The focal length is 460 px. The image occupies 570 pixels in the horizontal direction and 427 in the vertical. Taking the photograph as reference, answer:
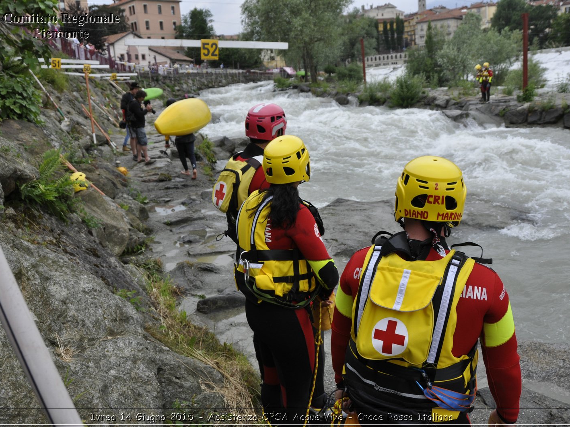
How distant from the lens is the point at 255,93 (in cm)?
3495

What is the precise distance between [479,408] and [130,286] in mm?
2814

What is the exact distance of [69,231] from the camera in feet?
13.1

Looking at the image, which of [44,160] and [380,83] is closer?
[44,160]

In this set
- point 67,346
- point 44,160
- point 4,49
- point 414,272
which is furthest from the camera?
point 4,49

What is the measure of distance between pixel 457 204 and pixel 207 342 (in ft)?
8.04

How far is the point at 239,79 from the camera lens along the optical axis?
176ft

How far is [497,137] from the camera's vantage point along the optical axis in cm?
1490

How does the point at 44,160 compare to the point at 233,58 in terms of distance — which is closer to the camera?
the point at 44,160

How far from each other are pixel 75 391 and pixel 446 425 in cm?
158

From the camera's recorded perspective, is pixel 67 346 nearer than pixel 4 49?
Yes

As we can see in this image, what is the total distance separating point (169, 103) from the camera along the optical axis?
9743 millimetres

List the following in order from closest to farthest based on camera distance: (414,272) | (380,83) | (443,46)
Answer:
(414,272) < (380,83) < (443,46)

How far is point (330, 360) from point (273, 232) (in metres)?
1.94

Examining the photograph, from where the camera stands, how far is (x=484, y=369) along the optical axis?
396 cm

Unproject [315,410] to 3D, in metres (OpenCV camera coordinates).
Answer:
(0.19, 1.24, 2.94)

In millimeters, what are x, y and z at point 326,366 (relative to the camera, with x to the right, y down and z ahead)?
(339, 1256, 3831)

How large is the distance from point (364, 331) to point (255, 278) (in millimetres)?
824

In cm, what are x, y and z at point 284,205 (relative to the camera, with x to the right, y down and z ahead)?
(0, -4, 241)

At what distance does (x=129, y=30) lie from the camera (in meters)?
51.3

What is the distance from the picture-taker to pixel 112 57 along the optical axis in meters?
39.4

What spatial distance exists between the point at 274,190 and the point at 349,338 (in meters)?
0.89

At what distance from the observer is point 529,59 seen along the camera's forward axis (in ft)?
81.6
